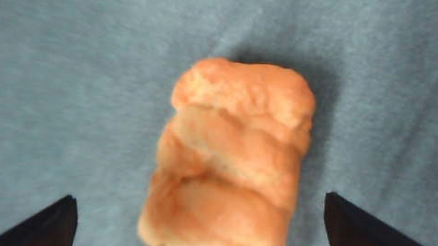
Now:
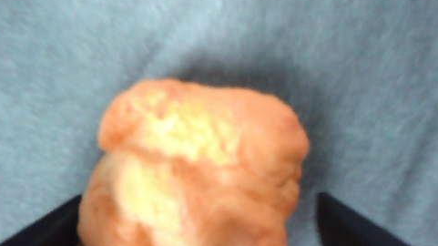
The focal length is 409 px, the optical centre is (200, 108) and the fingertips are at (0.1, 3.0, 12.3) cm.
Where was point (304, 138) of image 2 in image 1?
[314, 99]
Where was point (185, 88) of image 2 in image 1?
[230, 64]
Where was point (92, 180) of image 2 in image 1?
[167, 128]
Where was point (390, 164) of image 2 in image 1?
[393, 133]
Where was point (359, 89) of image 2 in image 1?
[369, 74]
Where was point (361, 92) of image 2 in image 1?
[371, 76]
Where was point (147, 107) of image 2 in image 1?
[204, 75]
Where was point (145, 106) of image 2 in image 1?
[202, 74]
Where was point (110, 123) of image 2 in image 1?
[180, 89]
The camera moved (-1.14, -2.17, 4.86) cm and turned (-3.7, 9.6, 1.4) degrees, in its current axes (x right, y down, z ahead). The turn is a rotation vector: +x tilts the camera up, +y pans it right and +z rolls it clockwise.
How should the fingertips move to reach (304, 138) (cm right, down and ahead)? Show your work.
In image 1: (314, 99)
Lens distortion: small
Without the rotation = (314, 99) rotated by (3.7, -9.6, -1.4) degrees = (243, 71)
Parallax in y = 71 − 138 = -67 px
Pixels from centre = 71 − 108 = -37 px
Depth = (focal length × move down − pixels from centre × move ahead) / parallax = (409 × (-2.17) − (-37) × 4.86) / (-67) = (-887.53 − (-179.82)) / (-67) = -707.71 / (-67) = 10.6 cm
Right of the camera = (x − centre x) × depth / focal length = (304 − 200) × 10.6 / 409 = 2.7 cm
Down from the camera = (y − centre y) × depth / focal length = (138 − 108) × 10.6 / 409 = 0.8 cm
Offset = (right, down, depth) − fingertips = (2.7, 0.8, 10.6) − (0.1, 3.0, 12.3) = (2.6, -2.2, -1.7) cm
Between the fingers? no
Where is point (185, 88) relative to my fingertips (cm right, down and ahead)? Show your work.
In image 1: (230, 64)
Lens distortion: small
Without the rotation = (230, 64) rotated by (3.7, -9.6, -1.4) degrees = (160, 37)
Parallax in y = 37 − 88 = -51 px
Pixels from centre = 37 − 108 = -71 px
Depth = (focal length × move down − pixels from centre × move ahead) / parallax = (409 × (-2.17) − (-71) × 4.86) / (-51) = (-887.53 − (-345.06)) / (-51) = -542.47 / (-51) = 10.6 cm
Right of the camera = (x − centre x) × depth / focal length = (185 − 200) × 10.6 / 409 = -0.4 cm
Down from the camera = (y − centre y) × depth / focal length = (88 − 108) × 10.6 / 409 = -0.5 cm
Offset = (right, down, depth) − fingertips = (-0.4, -0.5, 10.6) − (0.1, 3.0, 12.3) = (-0.5, -3.5, -1.7) cm
Between the fingers? no
